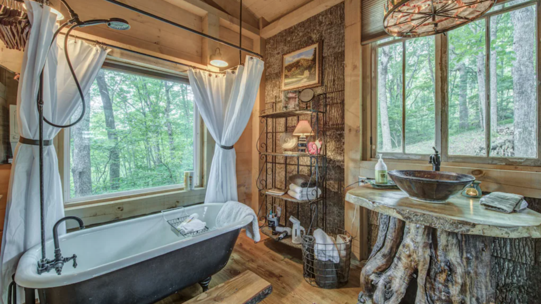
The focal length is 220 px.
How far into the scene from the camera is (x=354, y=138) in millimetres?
2078

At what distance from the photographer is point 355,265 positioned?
2070 mm

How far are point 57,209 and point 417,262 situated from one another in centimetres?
229

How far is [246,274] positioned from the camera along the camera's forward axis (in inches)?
63.4

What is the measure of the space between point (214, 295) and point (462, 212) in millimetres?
1432

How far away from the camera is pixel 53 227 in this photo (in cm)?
145

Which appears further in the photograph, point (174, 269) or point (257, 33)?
point (257, 33)

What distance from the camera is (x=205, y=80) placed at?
2.41 metres

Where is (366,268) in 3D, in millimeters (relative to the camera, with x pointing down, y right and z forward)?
(778, 641, 1475)

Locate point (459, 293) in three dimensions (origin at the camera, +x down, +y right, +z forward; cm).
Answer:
(69, 93, 109)

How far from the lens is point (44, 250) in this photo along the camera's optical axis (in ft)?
3.98

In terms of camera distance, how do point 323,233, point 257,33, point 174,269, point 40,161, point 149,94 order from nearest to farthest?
1. point 40,161
2. point 174,269
3. point 323,233
4. point 149,94
5. point 257,33

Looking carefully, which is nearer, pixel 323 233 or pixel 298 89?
pixel 323 233

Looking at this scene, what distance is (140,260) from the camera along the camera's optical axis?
1260 mm

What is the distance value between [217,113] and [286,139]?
82 centimetres

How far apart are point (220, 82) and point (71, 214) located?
179cm

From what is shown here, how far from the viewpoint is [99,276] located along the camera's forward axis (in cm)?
115

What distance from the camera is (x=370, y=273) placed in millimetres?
1449

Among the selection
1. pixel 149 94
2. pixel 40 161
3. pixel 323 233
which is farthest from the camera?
pixel 149 94

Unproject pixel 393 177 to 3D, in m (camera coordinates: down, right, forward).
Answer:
(0.14, 0.69, 1.24)

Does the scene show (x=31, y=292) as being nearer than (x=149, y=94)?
Yes

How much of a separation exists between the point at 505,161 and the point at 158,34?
3074 millimetres

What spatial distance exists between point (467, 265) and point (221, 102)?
2.33m
